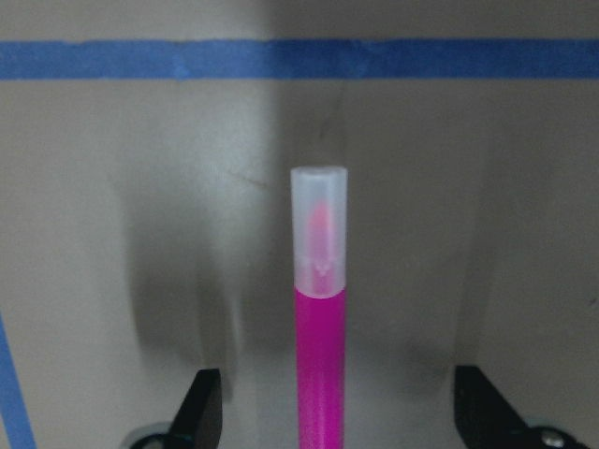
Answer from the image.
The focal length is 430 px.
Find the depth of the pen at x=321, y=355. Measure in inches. 5.4 in
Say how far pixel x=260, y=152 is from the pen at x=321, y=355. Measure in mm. 66 mm
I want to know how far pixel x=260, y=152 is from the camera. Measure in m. 0.125 m
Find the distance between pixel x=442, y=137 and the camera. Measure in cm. 12.3 cm
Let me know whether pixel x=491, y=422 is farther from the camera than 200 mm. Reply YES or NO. NO
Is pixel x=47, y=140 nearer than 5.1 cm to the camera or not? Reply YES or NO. NO
